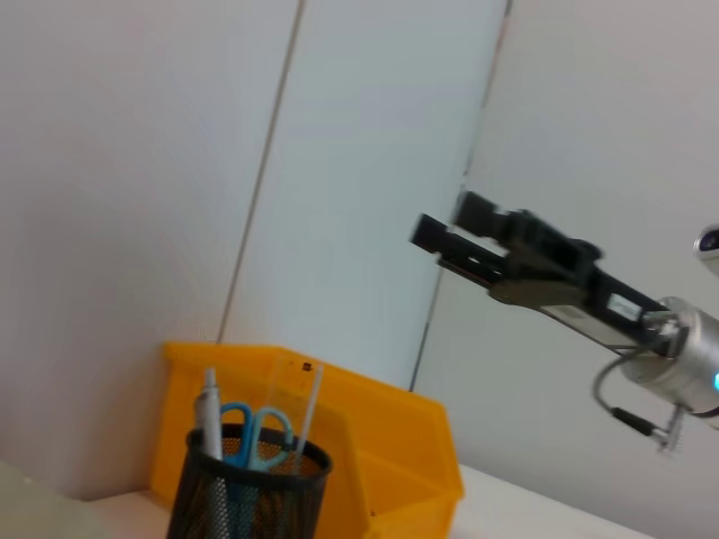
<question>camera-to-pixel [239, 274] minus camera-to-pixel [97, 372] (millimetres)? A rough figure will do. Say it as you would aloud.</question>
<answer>Ninety-four millimetres.</answer>
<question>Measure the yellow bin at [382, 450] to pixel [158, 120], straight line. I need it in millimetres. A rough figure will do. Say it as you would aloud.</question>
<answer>Three hundred fourteen millimetres.</answer>
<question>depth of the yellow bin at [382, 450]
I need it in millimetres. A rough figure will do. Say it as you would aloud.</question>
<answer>Five hundred sixty-nine millimetres.</answer>
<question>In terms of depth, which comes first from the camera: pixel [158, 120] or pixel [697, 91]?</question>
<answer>Pixel [158, 120].</answer>
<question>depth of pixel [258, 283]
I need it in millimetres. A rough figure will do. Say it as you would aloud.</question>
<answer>Six hundred nine millimetres.</answer>
